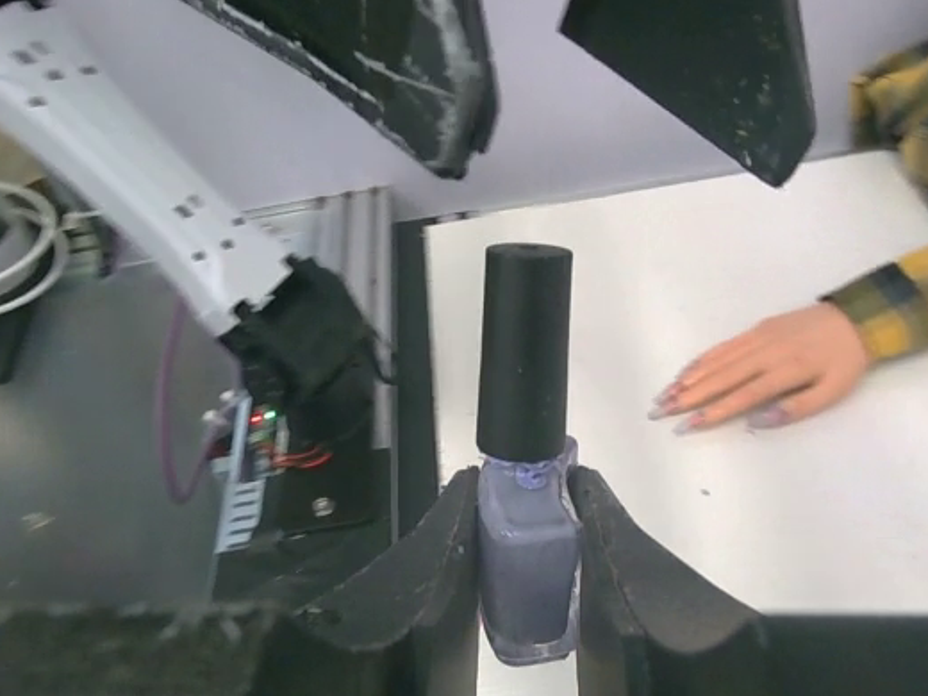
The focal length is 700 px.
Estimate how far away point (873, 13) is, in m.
0.681
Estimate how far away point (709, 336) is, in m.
0.581
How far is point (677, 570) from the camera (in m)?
0.091
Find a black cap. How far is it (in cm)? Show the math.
Position in the image: (523, 377)
Edges: (519, 461), (530, 246)
Size in the image = √((530 - 519)² + (461 - 246)²) = 215 px
True size ≈ 3.3 cm
Depth = focal length · true size / size in the image = 700 · 3.3 / 215 = 10.7 cm
